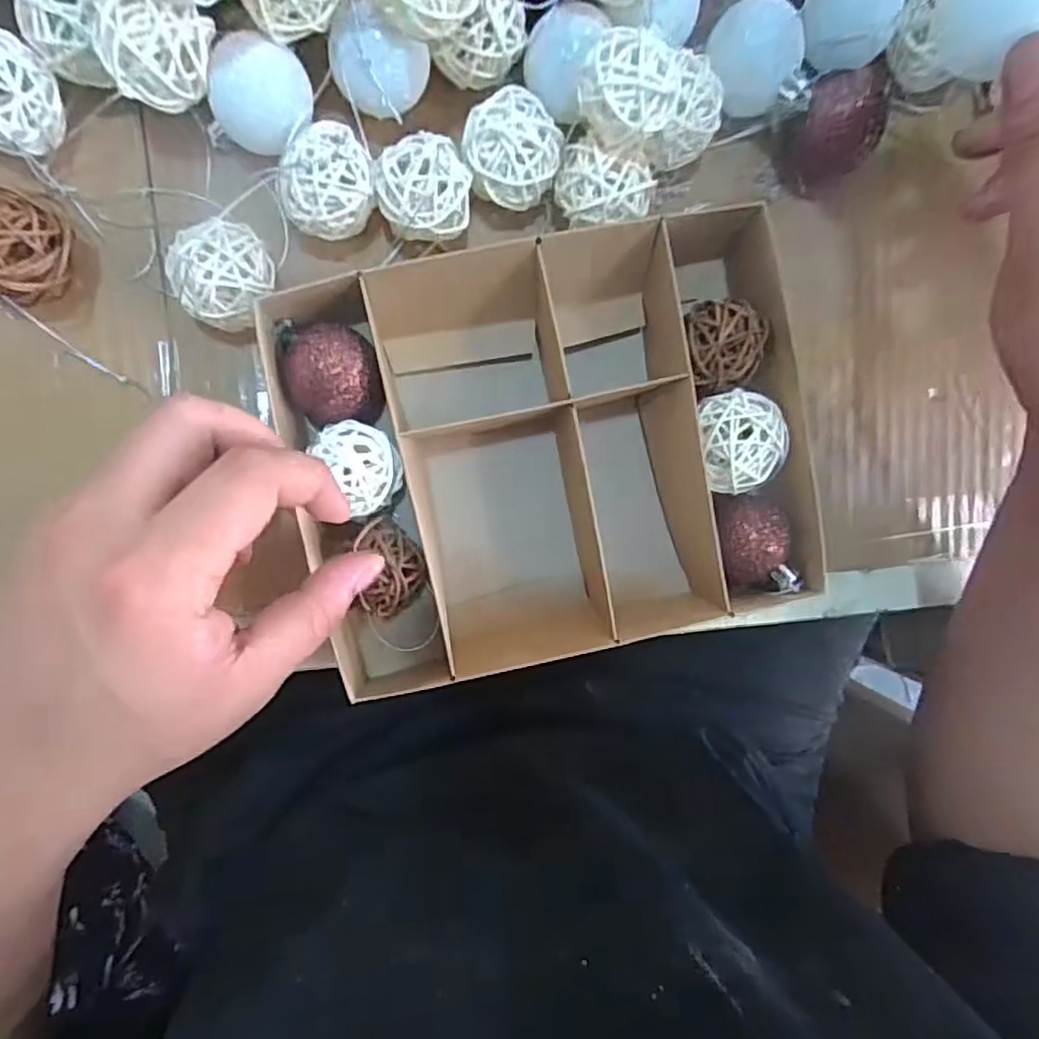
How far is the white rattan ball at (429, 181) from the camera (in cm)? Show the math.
Edge pixels: (423, 131), (422, 243)
Real size ≈ 4.6 cm
Size in pixels = √((423 − 422)² + (243 − 131)²) = 112 px
Focal length ≈ 660 px
Distance = focal length × real size / size in pixels = 660 × 4.6 / 112 = 27.1 cm
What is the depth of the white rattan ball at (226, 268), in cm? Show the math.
Edge pixels: (223, 217), (223, 332)
Real size ≈ 4.6 cm
Size in pixels = 332 − 217 = 115 px
Distance = focal length × real size / size in pixels = 660 × 4.6 / 115 = 26.4 cm
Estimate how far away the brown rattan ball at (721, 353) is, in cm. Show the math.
Edge pixels: (727, 298), (727, 391)
Real size ≈ 4.1 cm
Size in pixels = 391 − 298 = 93 px
Distance = focal length × real size / size in pixels = 660 × 4.1 / 93 = 29.1 cm
